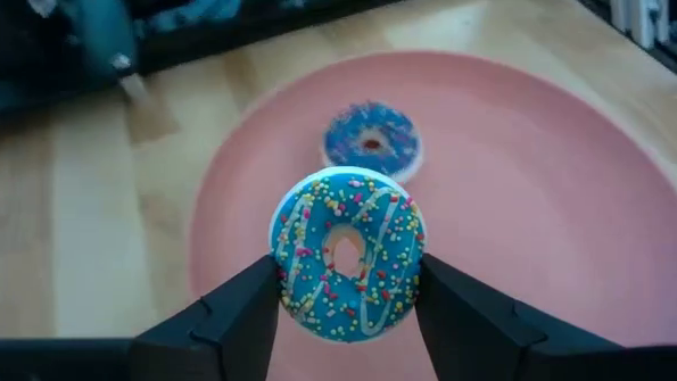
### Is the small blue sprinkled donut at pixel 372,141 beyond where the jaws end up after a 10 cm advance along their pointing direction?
no

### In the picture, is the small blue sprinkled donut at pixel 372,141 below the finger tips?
no

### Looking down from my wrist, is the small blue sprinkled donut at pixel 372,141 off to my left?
no

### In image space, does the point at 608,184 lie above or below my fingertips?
above

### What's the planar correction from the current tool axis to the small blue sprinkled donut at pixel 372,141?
right: 1.6 cm / up: 2.6 cm

